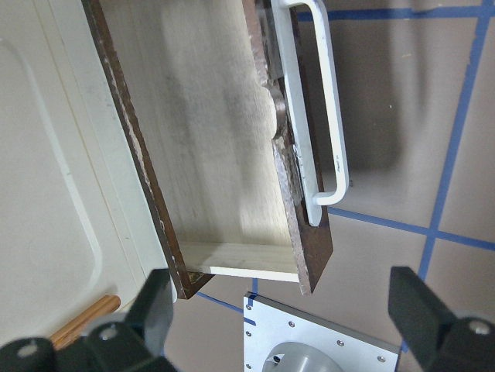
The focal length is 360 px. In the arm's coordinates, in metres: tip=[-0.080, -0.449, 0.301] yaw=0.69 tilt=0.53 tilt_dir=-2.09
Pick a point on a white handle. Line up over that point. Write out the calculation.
White handle: pixel (315, 199)
Going straight down, the gripper lands at: (399, 128)
Offset right in the image ≈ -0.036 m
Offset up in the image ≈ -0.030 m
Image right, in the arm's axes = (cos(yaw), sin(yaw)) = (cos(0.69), sin(0.69)) = (0.771, 0.637)
Image up, in the arm's axes = (-sin(yaw), cos(yaw)) = (-0.637, 0.771)
Move = offset right * image right + offset up * image up = -0.036 * (0.771, 0.637) + (-0.030) * (-0.637, 0.771) = (-0.009, -0.046) m
New position = tip + move = (-0.080, -0.449) + (-0.009, -0.046) = (-0.089, -0.495) m
Length of the move = sqrt((-0.009)^2 + (-0.046)^2) = 0.047 m
Lined up already (within 0.02 m)? 0.047 >= 0.02, so no
